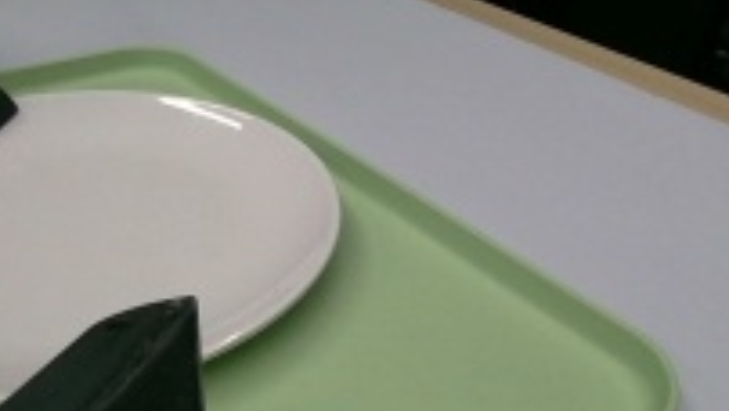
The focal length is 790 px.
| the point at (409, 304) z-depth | 29.7 cm |
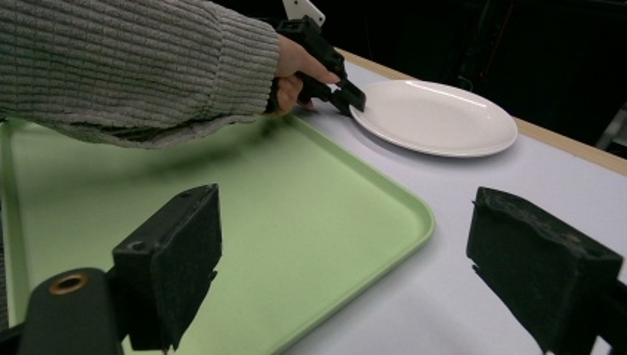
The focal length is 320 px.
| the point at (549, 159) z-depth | 35.5 cm |
